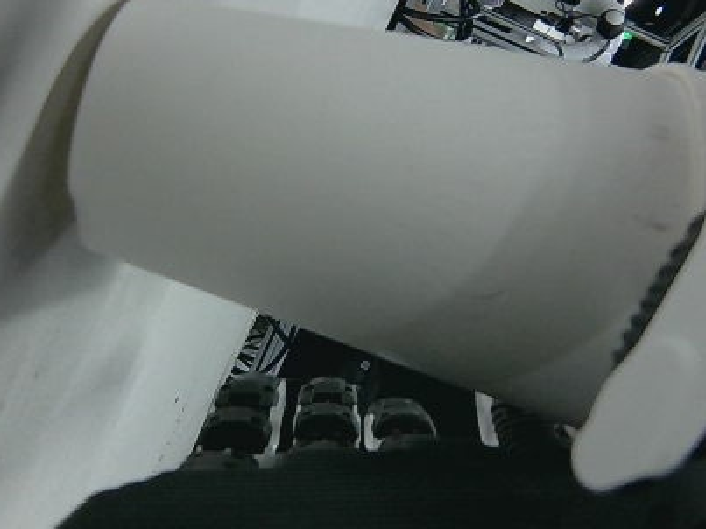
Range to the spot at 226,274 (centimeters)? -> Roughly 15 cm.
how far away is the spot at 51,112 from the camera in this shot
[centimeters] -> Roughly 15 cm.
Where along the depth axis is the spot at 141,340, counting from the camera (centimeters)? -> Roughly 28 cm.
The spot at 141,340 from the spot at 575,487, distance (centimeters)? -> Roughly 21 cm.
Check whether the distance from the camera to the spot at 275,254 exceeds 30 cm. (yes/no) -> No.
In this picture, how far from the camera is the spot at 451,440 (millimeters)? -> Roughly 110 mm.
